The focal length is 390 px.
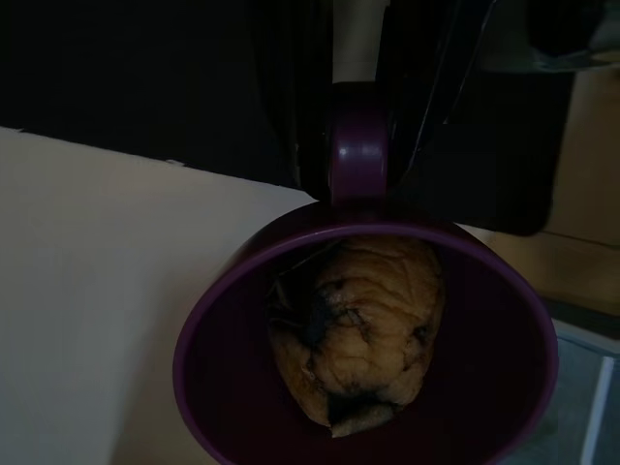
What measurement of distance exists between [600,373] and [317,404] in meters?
0.43

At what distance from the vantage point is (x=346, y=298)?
110mm

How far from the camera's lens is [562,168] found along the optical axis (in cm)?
73.6

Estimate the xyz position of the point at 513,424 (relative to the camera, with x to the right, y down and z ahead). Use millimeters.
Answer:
(58, 53, 109)

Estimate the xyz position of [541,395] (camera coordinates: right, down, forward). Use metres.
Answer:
(0.062, 0.042, 0.102)

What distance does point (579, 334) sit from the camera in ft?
1.36

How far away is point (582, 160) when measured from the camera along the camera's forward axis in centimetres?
74.1

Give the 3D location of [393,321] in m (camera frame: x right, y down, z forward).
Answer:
(0.024, 0.024, 0.112)

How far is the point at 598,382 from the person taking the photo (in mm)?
412

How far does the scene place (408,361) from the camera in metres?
0.12

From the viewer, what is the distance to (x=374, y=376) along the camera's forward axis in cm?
11.5

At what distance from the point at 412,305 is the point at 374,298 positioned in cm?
1.2

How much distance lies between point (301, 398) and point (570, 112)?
841 millimetres

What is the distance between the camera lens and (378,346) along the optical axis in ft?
0.37

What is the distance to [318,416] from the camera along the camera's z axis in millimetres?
123
